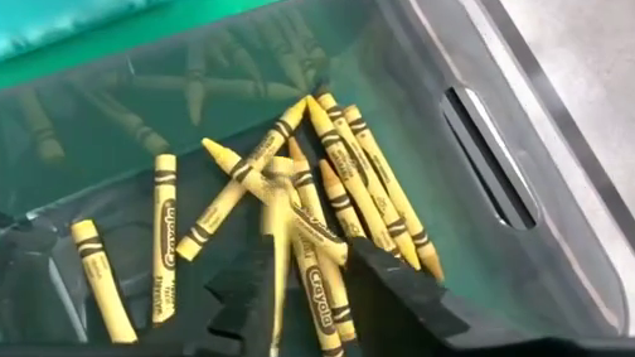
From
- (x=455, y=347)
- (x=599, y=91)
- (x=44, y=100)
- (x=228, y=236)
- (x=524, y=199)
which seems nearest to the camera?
(x=455, y=347)

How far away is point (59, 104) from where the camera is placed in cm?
10.8

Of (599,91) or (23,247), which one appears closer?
(23,247)

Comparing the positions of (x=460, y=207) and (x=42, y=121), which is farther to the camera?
(x=460, y=207)

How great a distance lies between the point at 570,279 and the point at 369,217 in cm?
7.8

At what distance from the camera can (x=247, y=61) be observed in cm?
13.9

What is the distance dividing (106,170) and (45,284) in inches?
2.00

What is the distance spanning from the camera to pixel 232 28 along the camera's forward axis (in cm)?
11.8

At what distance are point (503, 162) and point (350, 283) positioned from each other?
0.269 feet

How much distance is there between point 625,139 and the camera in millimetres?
1511

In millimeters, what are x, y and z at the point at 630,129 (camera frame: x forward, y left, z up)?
(1530, -1090, 170)

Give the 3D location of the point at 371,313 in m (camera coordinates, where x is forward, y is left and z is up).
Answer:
(0.087, -0.011, -0.029)

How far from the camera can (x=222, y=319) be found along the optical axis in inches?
2.42

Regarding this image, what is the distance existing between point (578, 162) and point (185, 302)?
5.127 feet

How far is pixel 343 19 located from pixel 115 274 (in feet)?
0.431

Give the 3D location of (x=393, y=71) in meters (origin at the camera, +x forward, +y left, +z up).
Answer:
(0.170, -0.030, 0.043)

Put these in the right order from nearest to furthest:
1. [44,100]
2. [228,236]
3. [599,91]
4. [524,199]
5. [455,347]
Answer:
[455,347] → [44,100] → [524,199] → [228,236] → [599,91]

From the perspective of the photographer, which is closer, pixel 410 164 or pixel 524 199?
pixel 524 199

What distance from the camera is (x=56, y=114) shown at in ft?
0.364

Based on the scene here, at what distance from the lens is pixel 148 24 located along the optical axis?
192 mm

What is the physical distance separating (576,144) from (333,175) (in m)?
1.520

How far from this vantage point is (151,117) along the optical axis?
14.1 centimetres

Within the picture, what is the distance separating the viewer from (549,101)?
145.5 cm
